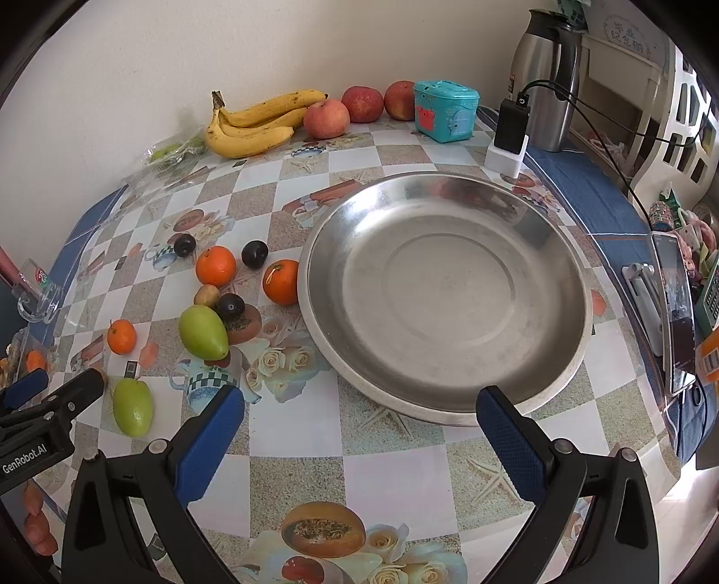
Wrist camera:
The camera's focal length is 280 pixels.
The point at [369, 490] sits fourteen centimetres from the camera.
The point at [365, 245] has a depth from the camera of twenty-four centimetres.
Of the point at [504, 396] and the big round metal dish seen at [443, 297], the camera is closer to the point at [504, 396].
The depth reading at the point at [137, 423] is fifteen centimetres.
